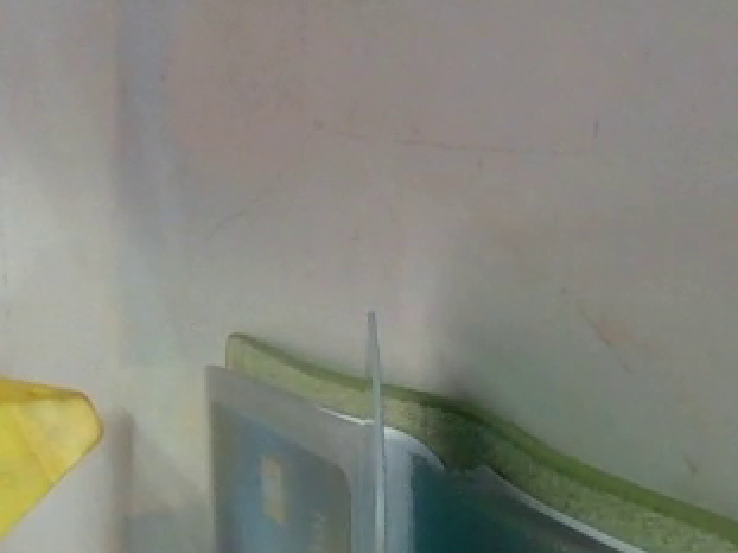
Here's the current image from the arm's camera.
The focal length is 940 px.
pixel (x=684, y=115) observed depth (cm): 9.1
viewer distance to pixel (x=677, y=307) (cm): 9.2
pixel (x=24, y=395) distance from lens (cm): 25.0
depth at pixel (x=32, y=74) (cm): 34.8
